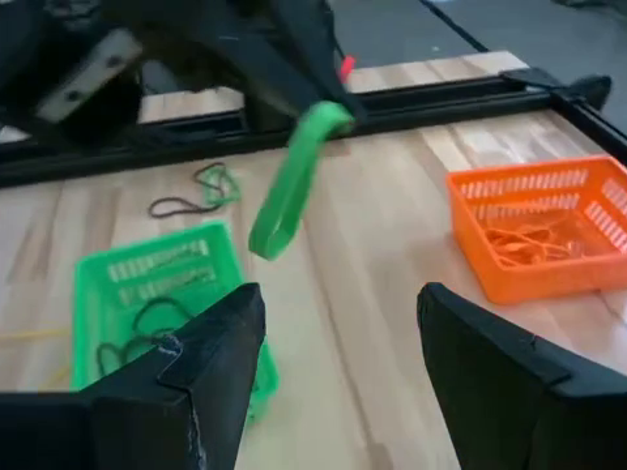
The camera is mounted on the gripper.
Query: Nearer to the end effector: the green basket at pixel (180, 266) or the orange basket at pixel (566, 230)?
Result: The green basket.
